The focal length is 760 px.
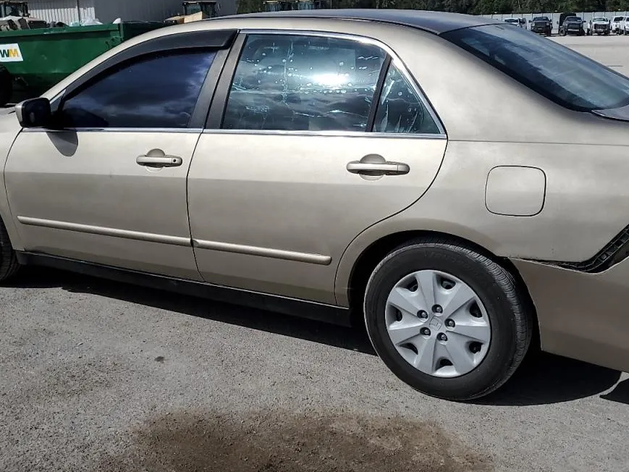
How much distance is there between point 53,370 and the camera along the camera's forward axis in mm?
3853

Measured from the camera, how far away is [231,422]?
332 centimetres

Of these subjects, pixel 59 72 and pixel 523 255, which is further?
pixel 59 72

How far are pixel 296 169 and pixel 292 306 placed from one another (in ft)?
2.39

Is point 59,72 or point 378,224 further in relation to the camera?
point 59,72

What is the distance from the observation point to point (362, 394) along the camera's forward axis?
11.5ft

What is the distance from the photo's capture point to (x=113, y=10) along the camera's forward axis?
3057cm

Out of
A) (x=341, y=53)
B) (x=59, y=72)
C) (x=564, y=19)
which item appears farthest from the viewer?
(x=564, y=19)

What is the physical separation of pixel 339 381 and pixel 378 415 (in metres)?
0.37

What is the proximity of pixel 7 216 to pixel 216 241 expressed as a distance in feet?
5.16

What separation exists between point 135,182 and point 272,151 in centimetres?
85

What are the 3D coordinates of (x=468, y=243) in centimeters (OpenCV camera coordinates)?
(64, 3, 312)

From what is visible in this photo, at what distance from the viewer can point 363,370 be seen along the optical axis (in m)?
3.74

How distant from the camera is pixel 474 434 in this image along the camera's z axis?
3.13 meters

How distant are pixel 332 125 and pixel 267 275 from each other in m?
0.81

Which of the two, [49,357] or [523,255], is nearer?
[523,255]

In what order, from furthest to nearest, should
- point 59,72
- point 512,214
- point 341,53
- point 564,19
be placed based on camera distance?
1. point 564,19
2. point 59,72
3. point 341,53
4. point 512,214

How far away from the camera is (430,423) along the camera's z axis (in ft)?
10.6

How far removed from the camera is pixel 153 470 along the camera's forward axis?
300 cm

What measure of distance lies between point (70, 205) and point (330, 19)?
70.8 inches

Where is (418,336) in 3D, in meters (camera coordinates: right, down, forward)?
(0.46, 0.44, 3.34)

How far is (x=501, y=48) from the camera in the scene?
3.44 metres

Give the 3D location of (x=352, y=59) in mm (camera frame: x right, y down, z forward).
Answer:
(174, -817, 3447)
